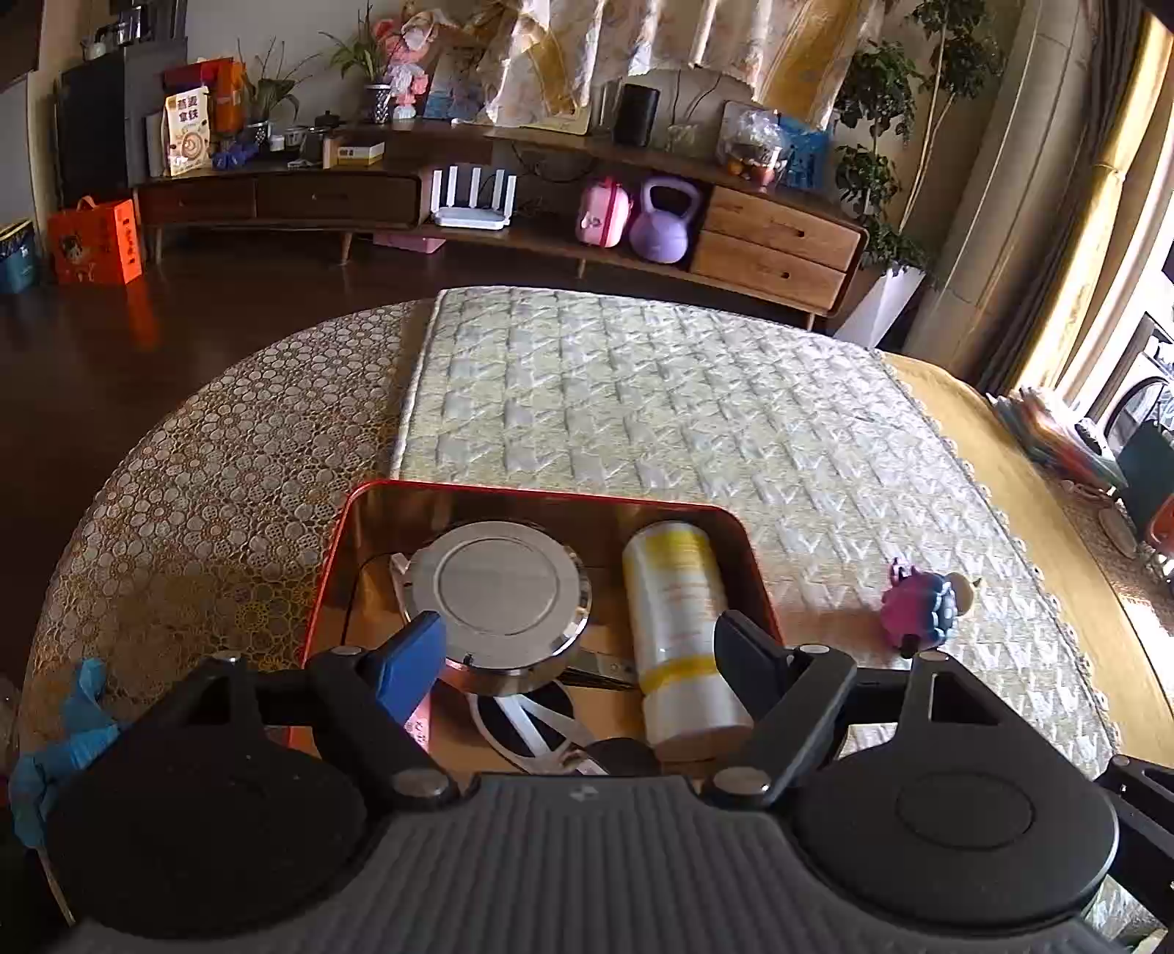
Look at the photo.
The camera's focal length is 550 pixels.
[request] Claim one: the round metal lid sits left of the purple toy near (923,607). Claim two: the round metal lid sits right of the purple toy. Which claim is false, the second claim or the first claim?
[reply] The second claim
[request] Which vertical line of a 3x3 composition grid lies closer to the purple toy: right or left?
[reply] Right
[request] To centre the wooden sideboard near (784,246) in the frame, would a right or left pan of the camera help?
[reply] Right
